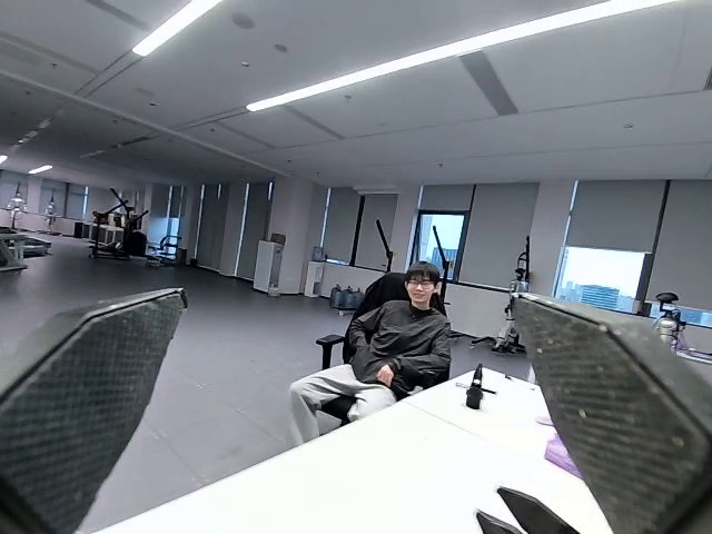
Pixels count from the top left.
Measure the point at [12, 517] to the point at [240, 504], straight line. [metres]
Around 0.585m.
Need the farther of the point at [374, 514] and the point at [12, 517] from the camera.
The point at [374, 514].
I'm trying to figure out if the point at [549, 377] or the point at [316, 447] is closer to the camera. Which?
The point at [549, 377].
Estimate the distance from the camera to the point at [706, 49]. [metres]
Around 1.882m.
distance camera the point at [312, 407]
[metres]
Around 1.514m.
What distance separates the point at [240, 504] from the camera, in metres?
Around 0.525m.
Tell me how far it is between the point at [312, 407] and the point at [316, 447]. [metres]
Around 0.854m.
